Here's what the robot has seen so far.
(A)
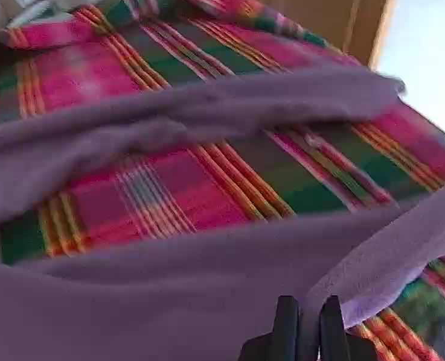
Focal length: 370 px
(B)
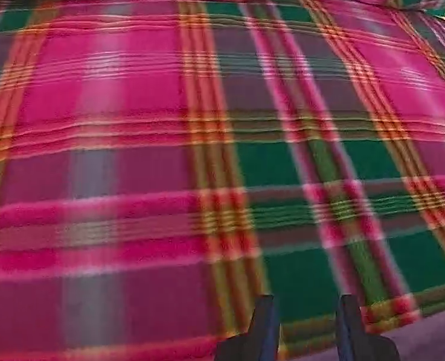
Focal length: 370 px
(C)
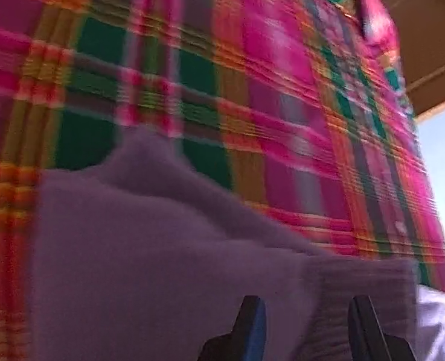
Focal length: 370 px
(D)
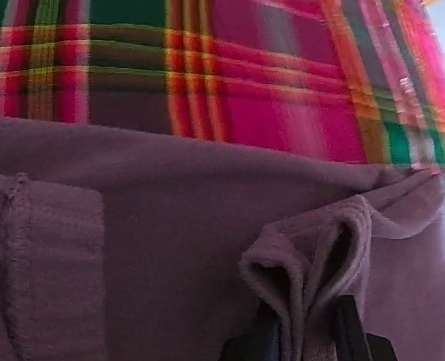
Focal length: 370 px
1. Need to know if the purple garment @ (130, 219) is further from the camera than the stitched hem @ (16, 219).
Yep
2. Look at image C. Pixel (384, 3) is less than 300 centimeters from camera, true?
Yep
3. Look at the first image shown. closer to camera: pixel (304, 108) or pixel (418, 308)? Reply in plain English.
Closer: pixel (418, 308)
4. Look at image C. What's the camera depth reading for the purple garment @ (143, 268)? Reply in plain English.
14.3 centimeters, roughly.
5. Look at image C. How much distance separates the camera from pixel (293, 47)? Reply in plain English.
The depth is 37.2 centimeters.
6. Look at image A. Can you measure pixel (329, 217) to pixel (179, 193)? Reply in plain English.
I get 10.5 centimeters.
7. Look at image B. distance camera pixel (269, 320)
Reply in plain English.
10.2 centimeters or so.
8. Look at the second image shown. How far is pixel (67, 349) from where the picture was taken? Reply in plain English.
14.5 centimeters, roughly.
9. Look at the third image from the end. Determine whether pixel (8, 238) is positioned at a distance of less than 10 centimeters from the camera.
Nope
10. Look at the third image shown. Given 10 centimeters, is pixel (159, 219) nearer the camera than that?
Nope
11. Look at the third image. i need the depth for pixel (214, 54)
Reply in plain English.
Roughly 28.2 centimeters from the viewpoint.
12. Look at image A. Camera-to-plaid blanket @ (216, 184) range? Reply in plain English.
Its depth is about 26.9 centimeters.
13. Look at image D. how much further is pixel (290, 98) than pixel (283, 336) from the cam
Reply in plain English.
By about 5.6 centimeters.
